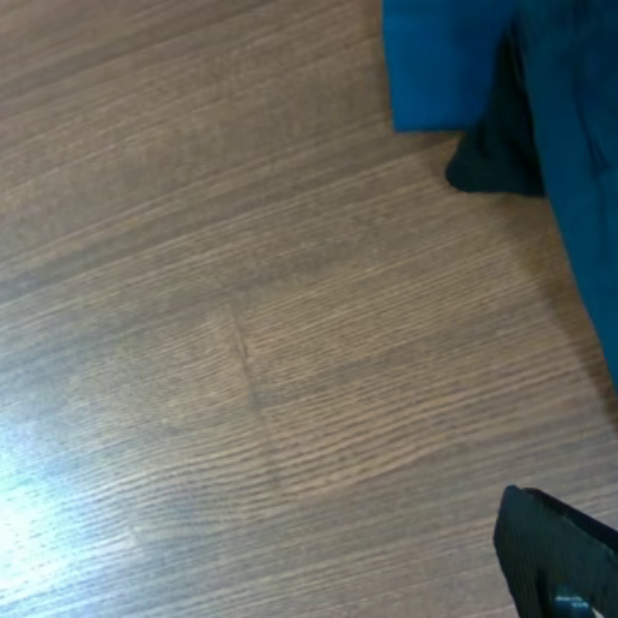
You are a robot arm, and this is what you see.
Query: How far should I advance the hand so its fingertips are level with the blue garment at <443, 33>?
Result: About 24.1 cm.
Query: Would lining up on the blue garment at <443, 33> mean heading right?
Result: yep
